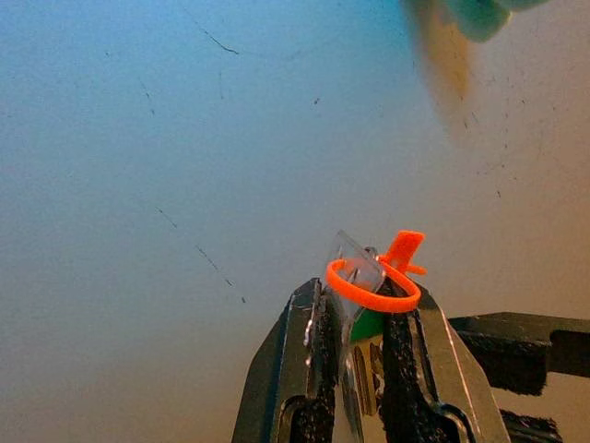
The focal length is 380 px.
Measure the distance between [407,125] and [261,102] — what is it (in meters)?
0.105

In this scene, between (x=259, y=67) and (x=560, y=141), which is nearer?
(x=259, y=67)

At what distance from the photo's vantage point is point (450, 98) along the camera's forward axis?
261 millimetres

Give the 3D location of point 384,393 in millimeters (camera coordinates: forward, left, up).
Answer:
(82, -19, -38)

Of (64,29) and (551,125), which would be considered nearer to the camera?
(64,29)

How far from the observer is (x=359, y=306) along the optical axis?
0.083 metres

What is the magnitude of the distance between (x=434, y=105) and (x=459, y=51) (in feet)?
0.132

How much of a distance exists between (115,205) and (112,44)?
0.074 metres

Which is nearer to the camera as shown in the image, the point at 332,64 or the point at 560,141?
the point at 332,64

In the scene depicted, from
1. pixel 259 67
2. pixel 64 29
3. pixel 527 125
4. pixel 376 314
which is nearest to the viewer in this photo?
pixel 376 314

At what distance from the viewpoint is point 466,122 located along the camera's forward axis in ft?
0.906

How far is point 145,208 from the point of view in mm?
192

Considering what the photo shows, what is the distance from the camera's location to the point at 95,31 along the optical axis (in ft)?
0.529

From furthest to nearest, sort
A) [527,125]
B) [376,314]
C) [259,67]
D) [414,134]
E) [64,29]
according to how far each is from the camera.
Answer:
[527,125], [414,134], [259,67], [64,29], [376,314]

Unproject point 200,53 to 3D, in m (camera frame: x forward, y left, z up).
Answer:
(0.182, 0.048, 0.082)

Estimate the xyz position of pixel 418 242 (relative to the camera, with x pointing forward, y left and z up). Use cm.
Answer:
(10.4, -3.4, -0.6)

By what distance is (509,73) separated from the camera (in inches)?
11.15

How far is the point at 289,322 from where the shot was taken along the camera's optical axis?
8.6 cm

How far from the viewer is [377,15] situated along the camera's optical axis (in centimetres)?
21.8

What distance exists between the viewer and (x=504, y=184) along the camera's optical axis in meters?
0.317

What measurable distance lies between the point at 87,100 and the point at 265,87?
0.285 ft

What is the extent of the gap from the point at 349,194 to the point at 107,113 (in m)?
0.146

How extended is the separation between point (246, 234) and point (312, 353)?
0.148m
